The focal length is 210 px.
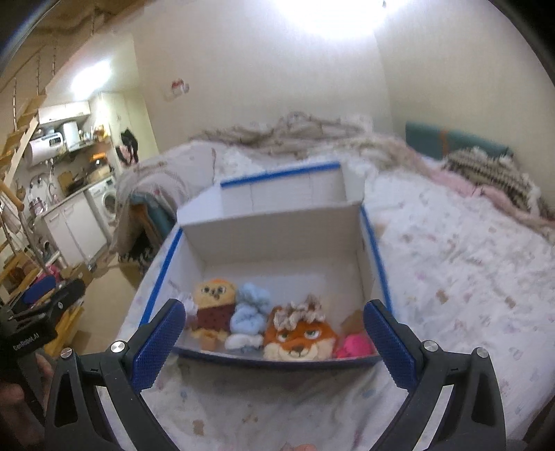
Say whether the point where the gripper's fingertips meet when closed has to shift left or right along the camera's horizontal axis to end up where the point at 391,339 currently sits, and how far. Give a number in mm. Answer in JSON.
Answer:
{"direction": "right", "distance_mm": 48}

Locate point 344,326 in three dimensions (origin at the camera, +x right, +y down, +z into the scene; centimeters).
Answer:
(10.9, 13.7, 30.7)

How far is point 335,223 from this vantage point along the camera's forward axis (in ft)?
1.158

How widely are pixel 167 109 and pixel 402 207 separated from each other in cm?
189.6

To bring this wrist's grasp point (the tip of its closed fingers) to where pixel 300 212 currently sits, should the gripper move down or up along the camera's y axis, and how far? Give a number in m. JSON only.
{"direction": "up", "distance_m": 0.083}

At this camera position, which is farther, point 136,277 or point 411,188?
point 136,277

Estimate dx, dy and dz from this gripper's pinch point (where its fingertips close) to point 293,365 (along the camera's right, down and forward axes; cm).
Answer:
(1.9, 10.5, 8.4)

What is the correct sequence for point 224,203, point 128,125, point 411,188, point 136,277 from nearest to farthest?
point 224,203 < point 411,188 < point 136,277 < point 128,125

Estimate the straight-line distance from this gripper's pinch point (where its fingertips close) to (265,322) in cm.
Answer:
20.8

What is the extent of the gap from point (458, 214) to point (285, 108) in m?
1.462

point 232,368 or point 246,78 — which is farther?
point 246,78

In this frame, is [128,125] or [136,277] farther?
[128,125]

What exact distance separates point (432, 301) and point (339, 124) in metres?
1.358

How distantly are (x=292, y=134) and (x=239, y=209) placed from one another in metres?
1.063

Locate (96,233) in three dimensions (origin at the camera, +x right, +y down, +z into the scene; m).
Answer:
(-2.323, -0.092, 2.039)

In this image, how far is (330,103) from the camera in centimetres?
142.8

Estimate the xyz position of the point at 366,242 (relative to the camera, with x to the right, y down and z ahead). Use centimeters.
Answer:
(13.2, 0.2, 29.3)

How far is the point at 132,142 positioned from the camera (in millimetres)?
2592

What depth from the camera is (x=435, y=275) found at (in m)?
0.330

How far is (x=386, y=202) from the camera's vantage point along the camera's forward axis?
654 millimetres

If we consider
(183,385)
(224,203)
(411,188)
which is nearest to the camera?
(183,385)

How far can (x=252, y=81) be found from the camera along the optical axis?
1348mm

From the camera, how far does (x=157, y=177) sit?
63.2 cm

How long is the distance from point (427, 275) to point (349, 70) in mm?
1761

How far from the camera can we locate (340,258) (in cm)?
40.3

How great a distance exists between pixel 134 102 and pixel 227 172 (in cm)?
338.3

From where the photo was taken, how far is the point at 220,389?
0.258m
